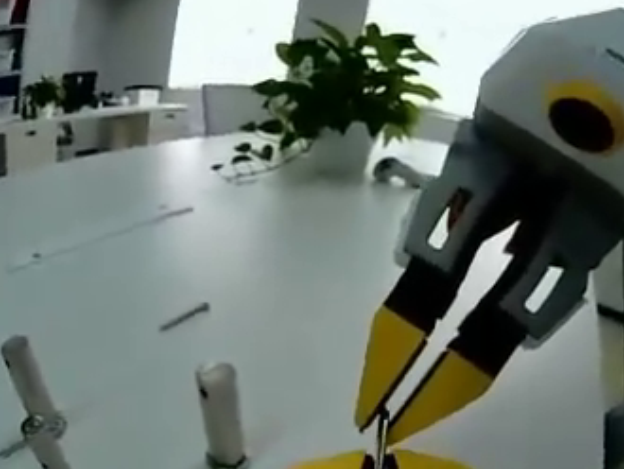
depth of the spot at pixel column 171, row 269
Answer in metres. 0.41 m
depth of the spot at pixel column 97, row 106
Answer in metres. 3.22 m
depth of the spot at pixel column 469, row 106
Answer in metres. 2.31 m
depth of the spot at pixel column 241, row 316
Answer in metres. 0.34 m
depth of the spot at pixel column 101, row 125
Answer in metres. 3.62 m
